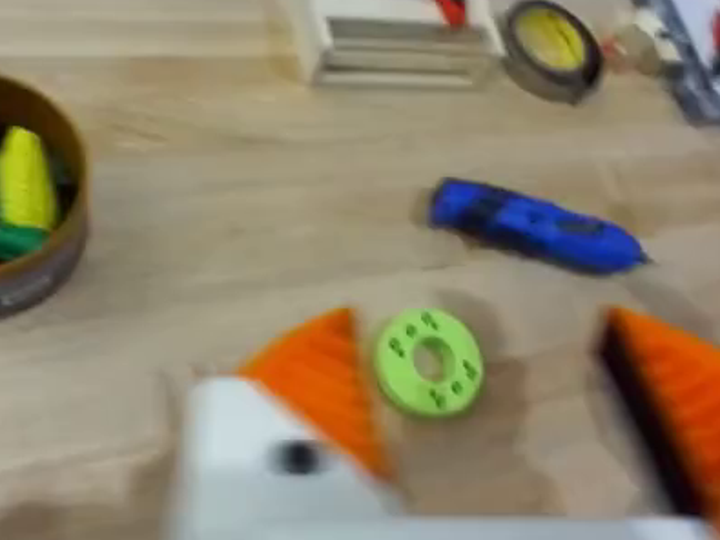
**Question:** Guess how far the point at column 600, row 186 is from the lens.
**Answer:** approximately 69.1 centimetres

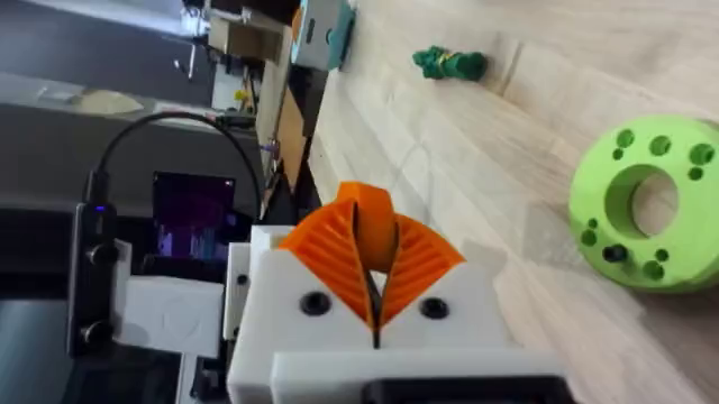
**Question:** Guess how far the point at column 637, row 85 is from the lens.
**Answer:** approximately 23.2 centimetres

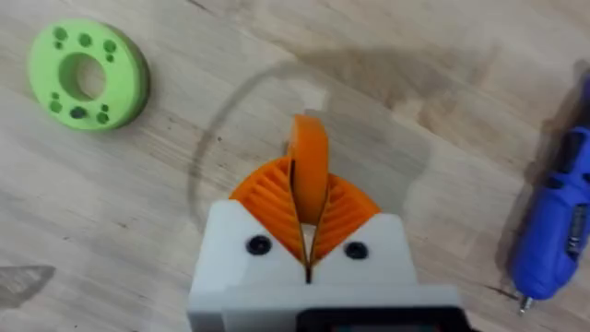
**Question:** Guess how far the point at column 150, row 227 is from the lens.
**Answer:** approximately 31.9 centimetres

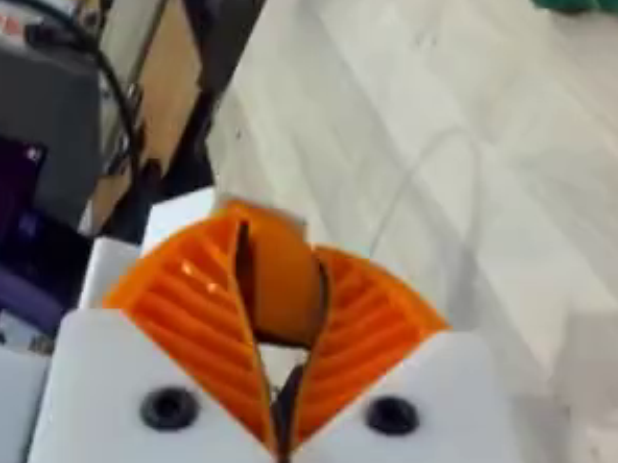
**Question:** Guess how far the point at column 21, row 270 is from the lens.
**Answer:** approximately 193.7 centimetres

